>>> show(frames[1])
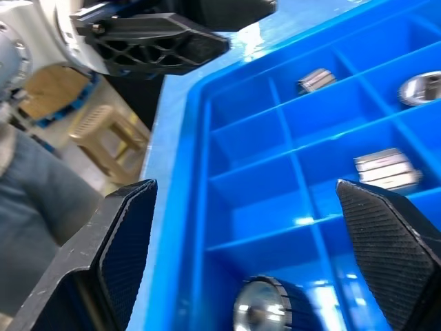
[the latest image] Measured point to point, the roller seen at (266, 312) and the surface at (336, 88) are 5 in apart.
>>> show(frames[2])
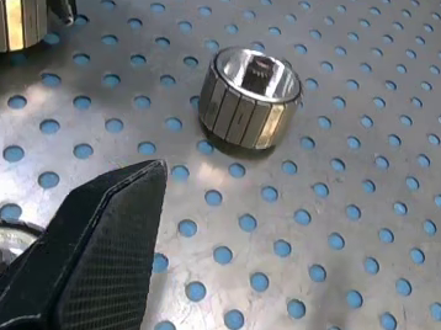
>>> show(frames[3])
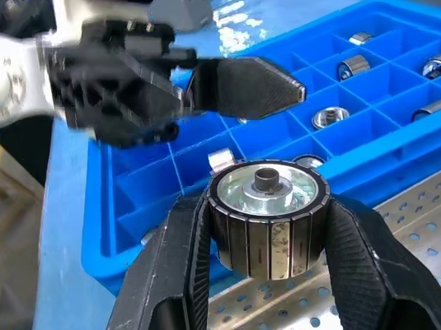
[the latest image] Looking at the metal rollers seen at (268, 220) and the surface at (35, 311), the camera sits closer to the metal rollers seen at (268, 220).
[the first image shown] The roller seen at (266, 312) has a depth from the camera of 4 in.
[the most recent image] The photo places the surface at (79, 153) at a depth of 16 in.
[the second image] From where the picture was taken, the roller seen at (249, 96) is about 7 in away.
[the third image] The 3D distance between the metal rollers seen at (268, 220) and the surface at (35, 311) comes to 9 in.
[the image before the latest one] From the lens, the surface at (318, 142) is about 8 in away.
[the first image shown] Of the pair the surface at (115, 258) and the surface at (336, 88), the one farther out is the surface at (336, 88).
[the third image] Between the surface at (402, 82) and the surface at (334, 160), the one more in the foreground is the surface at (334, 160).
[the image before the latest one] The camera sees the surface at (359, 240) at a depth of 7 in.
